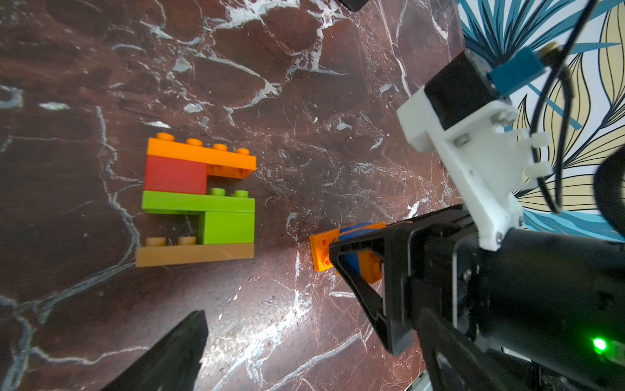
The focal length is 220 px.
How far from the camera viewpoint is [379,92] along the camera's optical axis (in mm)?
308

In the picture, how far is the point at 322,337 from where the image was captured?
208mm

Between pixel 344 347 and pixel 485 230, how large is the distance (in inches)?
7.11

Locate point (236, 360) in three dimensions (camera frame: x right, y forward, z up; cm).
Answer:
(-5.6, 16.4, -11.6)

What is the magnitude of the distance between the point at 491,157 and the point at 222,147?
16.1 centimetres

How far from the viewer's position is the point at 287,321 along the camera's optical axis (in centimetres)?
19.1

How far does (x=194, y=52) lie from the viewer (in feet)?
0.575

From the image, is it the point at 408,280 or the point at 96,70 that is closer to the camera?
the point at 408,280

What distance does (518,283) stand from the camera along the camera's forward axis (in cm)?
9.6

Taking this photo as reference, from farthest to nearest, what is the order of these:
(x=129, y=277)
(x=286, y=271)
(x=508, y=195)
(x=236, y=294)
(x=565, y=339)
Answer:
1. (x=286, y=271)
2. (x=236, y=294)
3. (x=129, y=277)
4. (x=508, y=195)
5. (x=565, y=339)

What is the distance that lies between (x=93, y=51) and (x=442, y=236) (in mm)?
234

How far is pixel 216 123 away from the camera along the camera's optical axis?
0.178 metres

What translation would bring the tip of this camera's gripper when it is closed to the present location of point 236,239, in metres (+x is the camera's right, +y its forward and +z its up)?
(-0.050, 0.050, 0.023)

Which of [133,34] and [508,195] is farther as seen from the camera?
[133,34]

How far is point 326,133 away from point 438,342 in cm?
20.2

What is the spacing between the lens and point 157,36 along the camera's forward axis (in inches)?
6.38

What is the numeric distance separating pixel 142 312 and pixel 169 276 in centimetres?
2.3

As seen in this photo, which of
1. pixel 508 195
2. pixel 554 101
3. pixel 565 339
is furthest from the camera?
pixel 554 101

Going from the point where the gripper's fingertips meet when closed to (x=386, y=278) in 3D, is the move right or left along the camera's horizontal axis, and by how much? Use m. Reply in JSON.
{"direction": "right", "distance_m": 0.039}

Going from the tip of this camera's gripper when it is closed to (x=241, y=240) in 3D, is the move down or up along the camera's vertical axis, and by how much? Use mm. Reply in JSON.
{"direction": "up", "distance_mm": 22}

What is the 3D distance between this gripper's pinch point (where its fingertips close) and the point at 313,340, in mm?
131

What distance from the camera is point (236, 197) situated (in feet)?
0.489

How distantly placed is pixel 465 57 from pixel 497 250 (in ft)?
0.295

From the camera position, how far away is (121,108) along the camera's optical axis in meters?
0.145

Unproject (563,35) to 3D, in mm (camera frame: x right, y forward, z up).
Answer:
(509, 440, 301)

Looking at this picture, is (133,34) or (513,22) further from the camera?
(513,22)

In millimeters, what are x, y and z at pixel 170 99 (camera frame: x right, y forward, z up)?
(-104, 162, 66)
